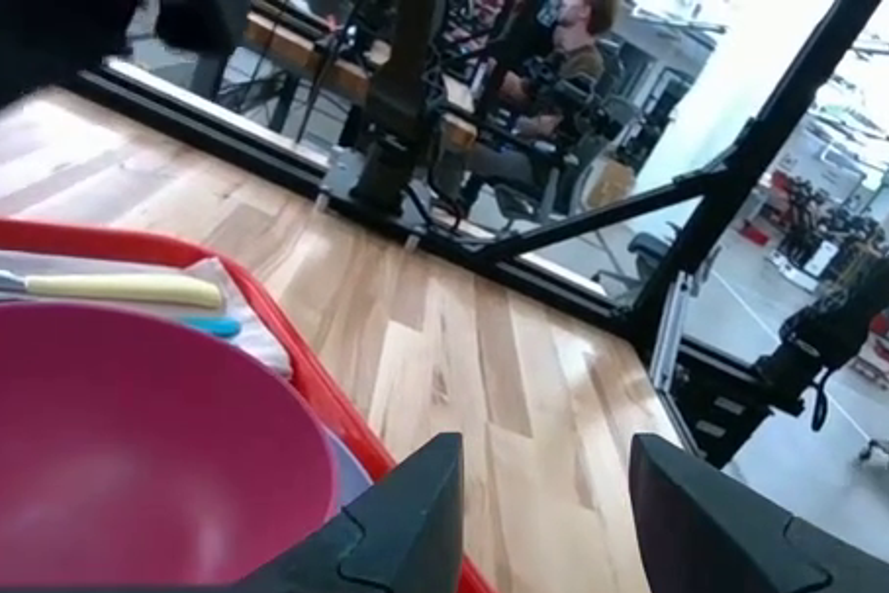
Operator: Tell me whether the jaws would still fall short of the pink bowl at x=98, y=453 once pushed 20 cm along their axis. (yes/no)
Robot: No.
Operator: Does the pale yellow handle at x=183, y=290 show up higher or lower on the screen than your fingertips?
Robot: Higher.
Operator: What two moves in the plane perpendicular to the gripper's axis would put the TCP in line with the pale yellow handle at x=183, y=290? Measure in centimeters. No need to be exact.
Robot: Left 20 cm; down 4 cm.
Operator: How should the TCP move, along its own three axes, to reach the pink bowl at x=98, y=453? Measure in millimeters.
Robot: Left 180 mm; down 73 mm; forward 141 mm.
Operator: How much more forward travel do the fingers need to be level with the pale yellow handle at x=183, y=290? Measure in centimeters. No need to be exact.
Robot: Approximately 28 cm.
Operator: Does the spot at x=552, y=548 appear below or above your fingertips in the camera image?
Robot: Below.
